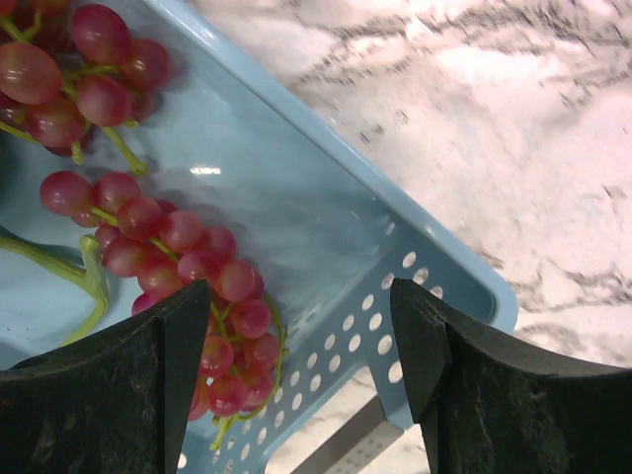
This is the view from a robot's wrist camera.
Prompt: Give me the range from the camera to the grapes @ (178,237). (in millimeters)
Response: 170 mm

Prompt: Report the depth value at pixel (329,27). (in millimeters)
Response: 165 mm

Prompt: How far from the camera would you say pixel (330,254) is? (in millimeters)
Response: 205 mm

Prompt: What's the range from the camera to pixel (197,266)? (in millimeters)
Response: 169 mm

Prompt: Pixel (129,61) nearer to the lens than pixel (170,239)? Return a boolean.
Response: true

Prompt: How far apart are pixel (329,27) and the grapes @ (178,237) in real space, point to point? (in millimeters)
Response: 112 mm

